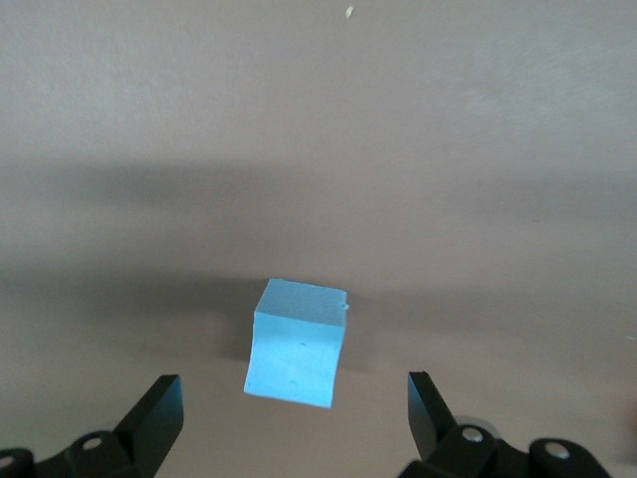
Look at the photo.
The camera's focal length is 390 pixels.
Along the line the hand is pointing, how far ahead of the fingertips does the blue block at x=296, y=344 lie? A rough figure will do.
about 0.07 metres

